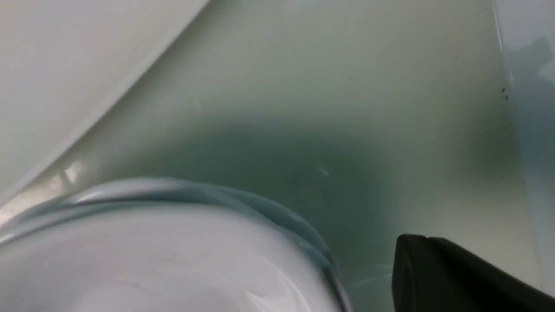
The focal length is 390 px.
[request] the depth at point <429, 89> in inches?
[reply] 6.0 inches
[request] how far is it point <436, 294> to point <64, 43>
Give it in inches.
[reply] 5.0 inches
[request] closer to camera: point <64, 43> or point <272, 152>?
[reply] point <64, 43>
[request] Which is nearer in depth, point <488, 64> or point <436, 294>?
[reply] point <436, 294>
